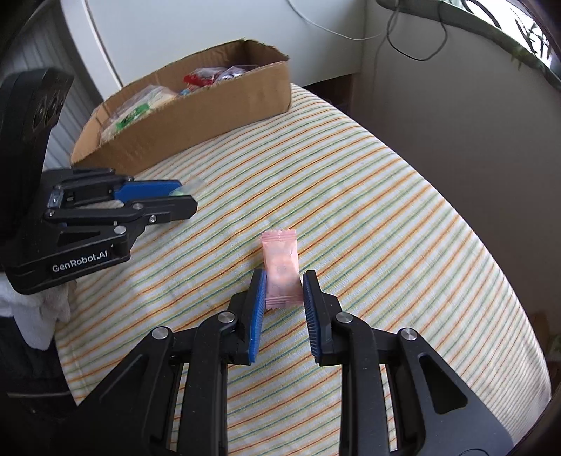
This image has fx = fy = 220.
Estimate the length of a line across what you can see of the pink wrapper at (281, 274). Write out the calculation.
True size ≈ 4.7 cm
Edges: (279, 230), (284, 307)
Apparent size = √((284 − 279)² + (307 − 230)²) = 77 px
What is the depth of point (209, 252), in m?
0.143
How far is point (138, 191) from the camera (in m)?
0.137
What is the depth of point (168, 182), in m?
0.154
